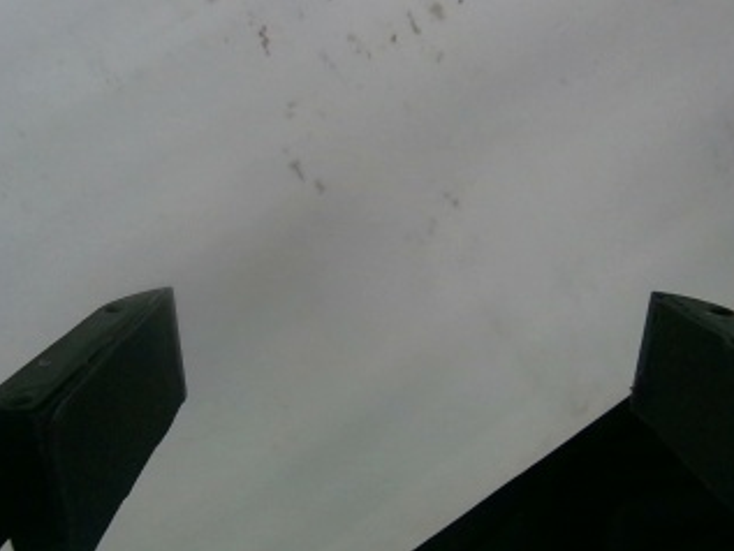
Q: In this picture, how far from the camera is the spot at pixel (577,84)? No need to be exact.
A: Estimated at 198 millimetres.
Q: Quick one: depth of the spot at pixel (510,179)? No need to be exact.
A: The spot at pixel (510,179) sits about 199 millimetres away.
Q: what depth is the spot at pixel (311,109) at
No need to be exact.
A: Estimated at 177 millimetres.
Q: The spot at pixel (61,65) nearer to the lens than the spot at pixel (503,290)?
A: Yes
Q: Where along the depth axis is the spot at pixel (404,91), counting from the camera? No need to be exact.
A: The depth is 183 millimetres.
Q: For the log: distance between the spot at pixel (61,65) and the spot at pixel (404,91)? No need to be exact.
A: Somewhere around 114 millimetres.
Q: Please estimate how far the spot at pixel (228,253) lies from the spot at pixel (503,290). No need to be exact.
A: About 110 millimetres.
